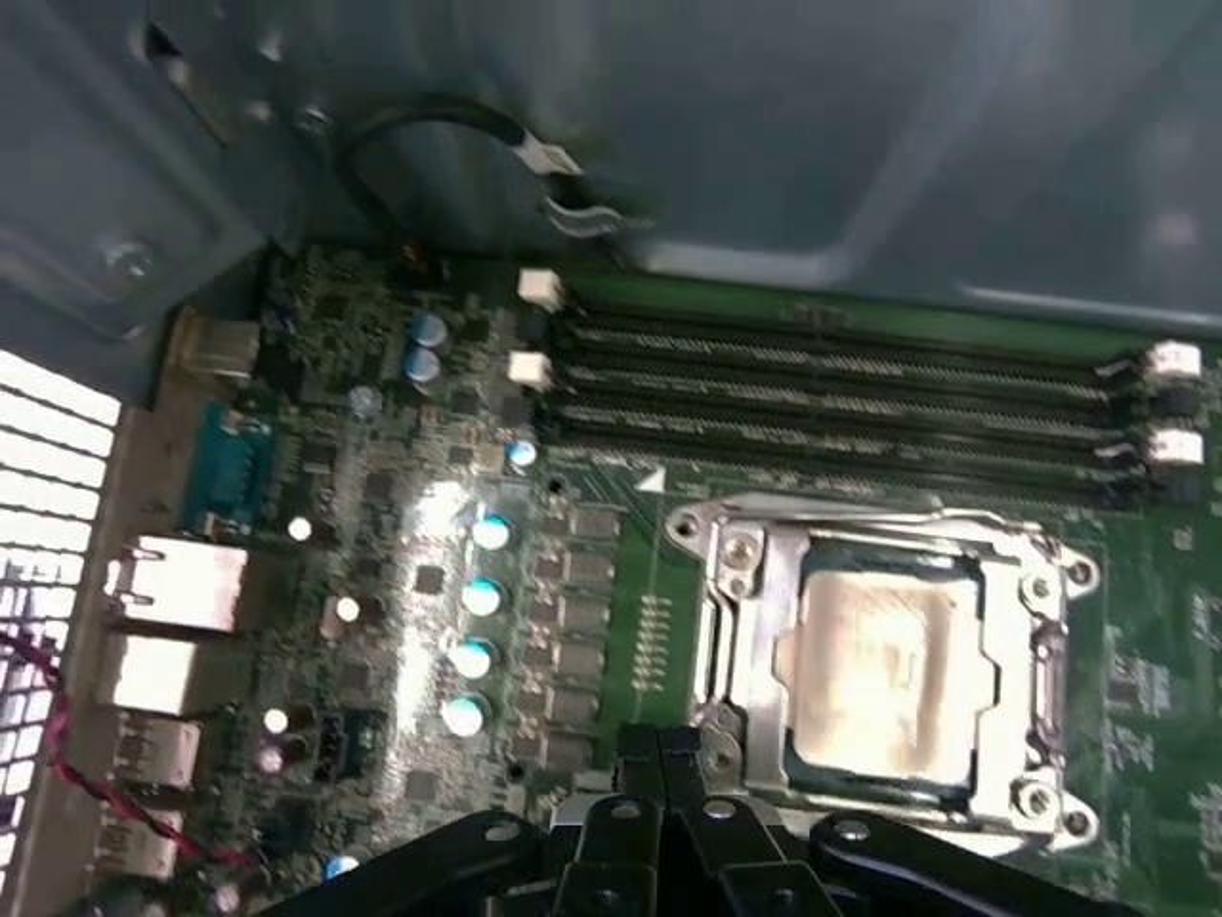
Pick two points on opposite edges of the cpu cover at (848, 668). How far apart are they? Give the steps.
Physical span ≈ 8.2 cm
Opposite edges: (696, 656), (1060, 687)
Span in pixels = √((1060 − 696)² + (687 − 656)²) = 365 px
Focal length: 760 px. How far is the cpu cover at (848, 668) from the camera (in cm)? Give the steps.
Depth = focal length × physical span ÷ span in pixels = 760 × 8.2 ÷ 365 = 17.1 cm
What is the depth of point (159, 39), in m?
0.11
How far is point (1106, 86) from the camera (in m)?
0.12
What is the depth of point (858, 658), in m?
0.17
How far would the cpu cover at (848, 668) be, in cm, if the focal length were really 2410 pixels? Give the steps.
Depth = focal length × physical span ÷ span in pixels = 2410 × 8.2 ÷ 365 = 54.1 cm
